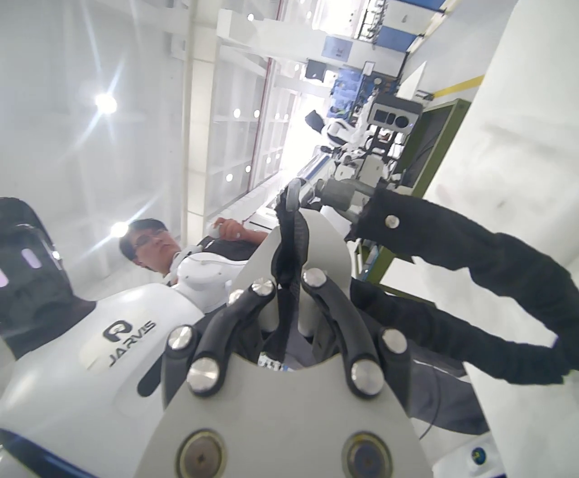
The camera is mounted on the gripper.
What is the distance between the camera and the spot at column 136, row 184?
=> Approximately 391.3 cm.
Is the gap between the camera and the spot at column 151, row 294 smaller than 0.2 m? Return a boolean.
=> False
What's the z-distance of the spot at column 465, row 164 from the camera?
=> It's roughly 41.3 cm from the lens.
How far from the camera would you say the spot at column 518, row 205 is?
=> 26.6 cm or so.
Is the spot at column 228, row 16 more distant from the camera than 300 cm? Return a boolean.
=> True
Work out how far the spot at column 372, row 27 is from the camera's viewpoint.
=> About 405.1 cm.
